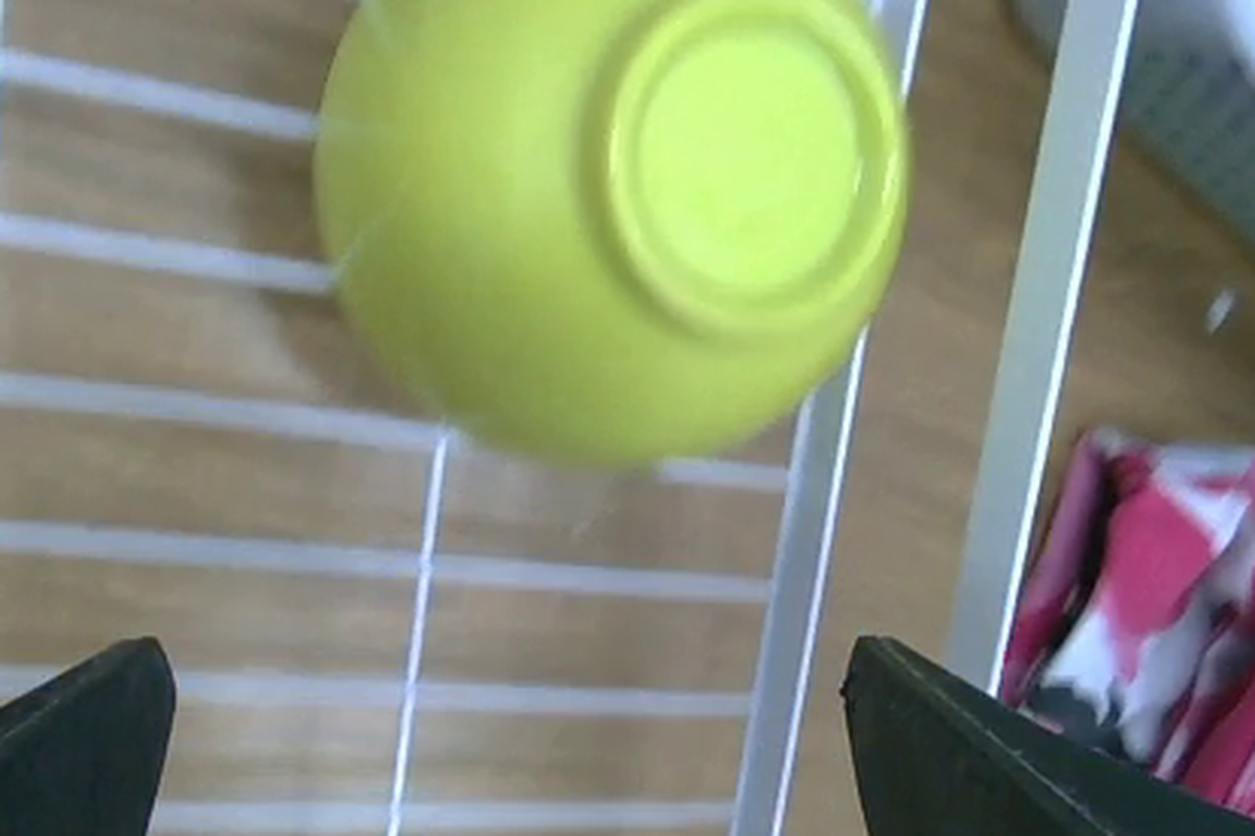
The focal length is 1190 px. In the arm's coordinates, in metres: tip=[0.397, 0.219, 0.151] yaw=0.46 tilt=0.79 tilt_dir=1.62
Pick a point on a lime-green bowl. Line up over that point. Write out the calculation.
Lime-green bowl: at (613, 149)
Where the gripper would land: (304, 512)
Offset right in the image ≈ 0.027 m
Offset up in the image ≈ 0.067 m
Image right, in the arm's axes = (cos(yaw), sin(yaw)) = (cos(0.46), sin(0.46)) = (0.896, 0.444)
Image up, in the arm's axes = (-sin(yaw), cos(yaw)) = (-0.444, 0.896)
Move = offset right · image right + offset up · image up = 0.027 · (0.896, 0.444) + 0.067 · (-0.444, 0.896) = (-0.006, 0.072) m
Target = tip + move = (0.397, 0.219) + (-0.006, 0.072) = (0.391, 0.291) m
Length of the move = √((-0.006)² + 0.072²) = 0.072 m
Lined up to begin with (within 0.02 m)? 0.072 ≥ 0.02, so no
